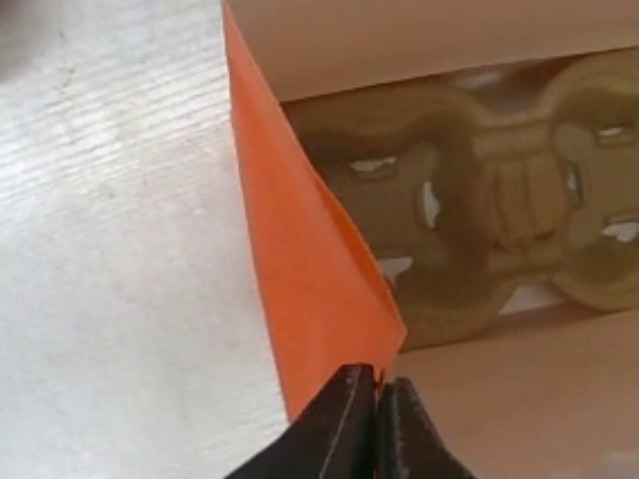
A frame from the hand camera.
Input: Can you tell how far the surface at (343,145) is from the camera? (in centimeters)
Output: 36.1 cm
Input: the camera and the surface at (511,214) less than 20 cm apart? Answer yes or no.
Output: No
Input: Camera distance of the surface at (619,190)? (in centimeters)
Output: 36.6 cm
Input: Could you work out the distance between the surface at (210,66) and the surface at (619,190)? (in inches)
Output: 7.2 in
